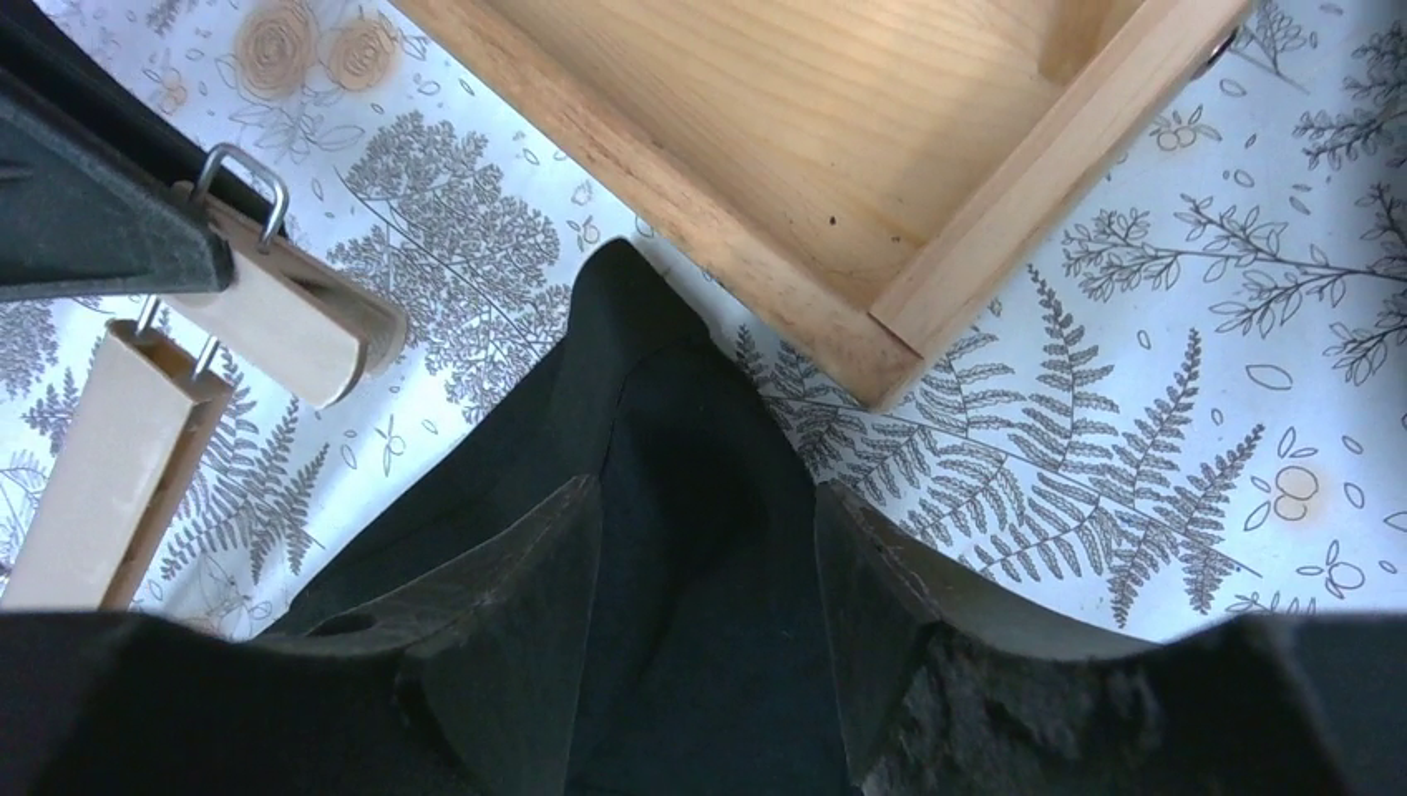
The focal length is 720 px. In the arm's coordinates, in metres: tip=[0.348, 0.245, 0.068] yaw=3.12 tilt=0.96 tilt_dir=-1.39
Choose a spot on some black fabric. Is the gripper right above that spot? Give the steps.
Black fabric: pixel (705, 705)
Spot straight below the gripper: (755, 479)
Gap right in the image ≈ -0.016 m
Gap up in the image ≈ -0.063 m
Image right, in the arm's axes = (cos(yaw), sin(yaw)) = (cos(3.12), sin(3.12)) = (-1.000, 0.022)
Image up, in the arm's axes = (-sin(yaw), cos(yaw)) = (-0.022, -1.000)
Move = gap right × image right + gap up × image up = -0.016 × (-1.000, 0.022) + (-0.063) × (-0.022, -1.000) = (0.017, 0.063) m
Target = tip + move = (0.348, 0.245) + (0.017, 0.063) = (0.365, 0.308) m
Distance to move = √(0.017² + 0.063²) = 0.065 m
Lined up (within 0.02 m)? 0.065 ≥ 0.02, so no
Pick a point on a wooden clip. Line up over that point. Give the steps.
Wooden clip: pixel (148, 410)
Spot straight below the gripper: (755, 479)
Gap right in the image ≈ -0.126 m
Gap up in the image ≈ 0.017 m
Image right, in the arm's axes = (cos(yaw), sin(yaw)) = (cos(3.12), sin(3.12)) = (-1.000, 0.022)
Image up, in the arm's axes = (-sin(yaw), cos(yaw)) = (-0.022, -1.000)
Move = gap right × image right + gap up × image up = -0.126 × (-1.000, 0.022) + 0.017 × (-0.022, -1.000) = (0.126, -0.020) m
Target = tip + move = (0.348, 0.245) + (0.126, -0.020) = (0.474, 0.225) m
Distance to move = √(0.126² + (-0.020)²) = 0.128 m
Lined up to begin with (within 0.02 m)? 0.128 ≥ 0.02, so no
